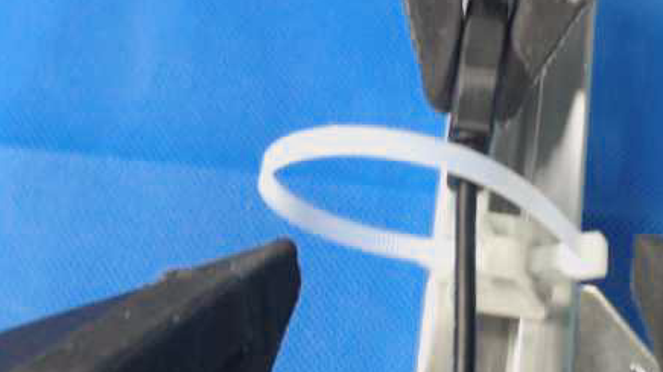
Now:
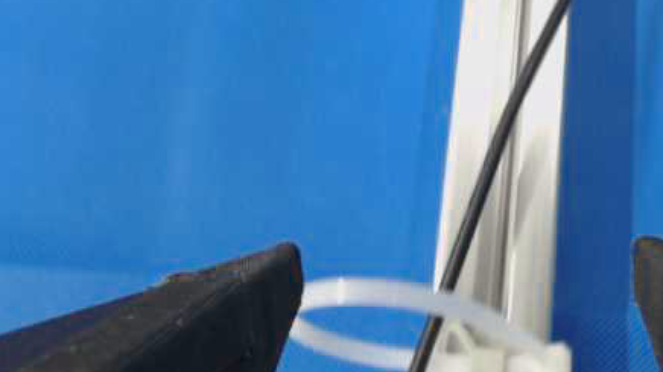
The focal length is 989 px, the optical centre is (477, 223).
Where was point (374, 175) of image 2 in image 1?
[376, 51]
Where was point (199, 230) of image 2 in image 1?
[171, 106]
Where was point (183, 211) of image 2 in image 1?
[153, 85]
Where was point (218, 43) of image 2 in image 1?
out of view
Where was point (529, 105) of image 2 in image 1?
out of view
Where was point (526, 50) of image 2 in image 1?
out of view
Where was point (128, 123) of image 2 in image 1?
out of view
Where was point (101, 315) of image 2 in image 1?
on the gripper
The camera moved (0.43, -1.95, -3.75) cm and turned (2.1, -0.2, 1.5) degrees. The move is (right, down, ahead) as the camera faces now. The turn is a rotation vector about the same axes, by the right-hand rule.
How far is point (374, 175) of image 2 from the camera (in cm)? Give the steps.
In image 1: (376, 51)
Lens distortion: small
Corrected for the turn = (376, 51) rotated by (-2.1, 0.2, -1.5) degrees = (376, 91)
Disparity in y = 91 - 175 = -84 px
Pixels from centre = 91 - 223 = -132 px
Depth = (focal length · move down - pixels from centre · move ahead) / disparity = (989 · (-1.95) - (-132) · (-3.75)) / (-84) = (-1928.55 - 495) / (-84) = -2423.55 / (-84) = 28.9 cm
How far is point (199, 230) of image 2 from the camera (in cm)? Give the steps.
In image 1: (171, 106)
Lens distortion: small
Corrected for the turn = (171, 106) rotated by (-2.1, 0.2, -1.5) degrees = (173, 151)
Disparity in y = 151 - 230 = -79 px
Pixels from centre = 151 - 223 = -72 px
Depth = (focal length · move down - pixels from centre · move ahead) / disparity = (989 · (-1.95) - (-72) · (-3.75)) / (-79) = (-1928.55 - 270) / (-79) = -2198.55 / (-79) = 27.8 cm
